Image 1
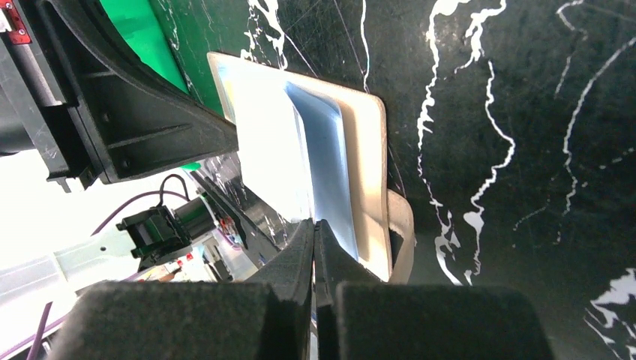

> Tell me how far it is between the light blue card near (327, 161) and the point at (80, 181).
They're about 13.6 cm apart.
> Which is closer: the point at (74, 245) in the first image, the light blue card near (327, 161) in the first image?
The light blue card near (327, 161) in the first image, I think.
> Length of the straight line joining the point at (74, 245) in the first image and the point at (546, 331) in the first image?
It comes to 50.3 cm.
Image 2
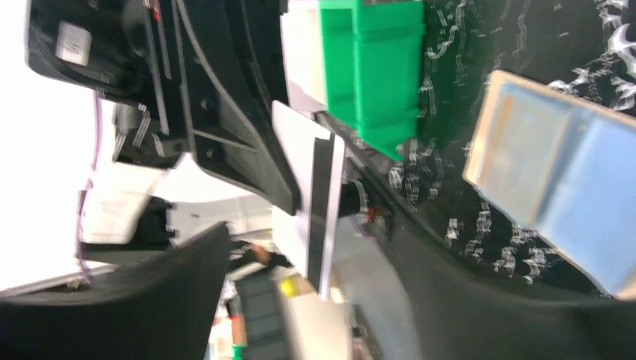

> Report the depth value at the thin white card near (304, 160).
Looks like 13.9 cm.
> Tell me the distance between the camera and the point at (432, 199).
The depth is 39.5 cm.
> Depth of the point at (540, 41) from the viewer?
It's roughly 21.9 cm from the lens.
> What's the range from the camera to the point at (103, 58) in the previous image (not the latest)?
It's about 16.5 cm away.
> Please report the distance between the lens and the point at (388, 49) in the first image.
10.2 cm.
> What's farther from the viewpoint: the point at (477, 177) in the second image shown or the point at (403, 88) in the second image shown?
The point at (403, 88) in the second image shown is the more distant one.
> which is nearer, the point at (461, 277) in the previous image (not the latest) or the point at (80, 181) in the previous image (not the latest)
I'd say the point at (461, 277) in the previous image (not the latest).
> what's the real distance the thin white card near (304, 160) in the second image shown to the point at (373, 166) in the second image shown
Best guess: 42.7 cm.
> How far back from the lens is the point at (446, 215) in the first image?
11.9 cm from the camera.
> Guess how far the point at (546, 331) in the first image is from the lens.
Approximately 10.7 cm.
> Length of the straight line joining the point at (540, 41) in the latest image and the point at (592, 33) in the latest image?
About 3.3 cm.
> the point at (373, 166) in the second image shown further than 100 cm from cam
Nope
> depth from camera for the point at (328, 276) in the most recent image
It's 14.5 cm away.
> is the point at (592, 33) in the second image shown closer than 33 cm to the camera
Yep
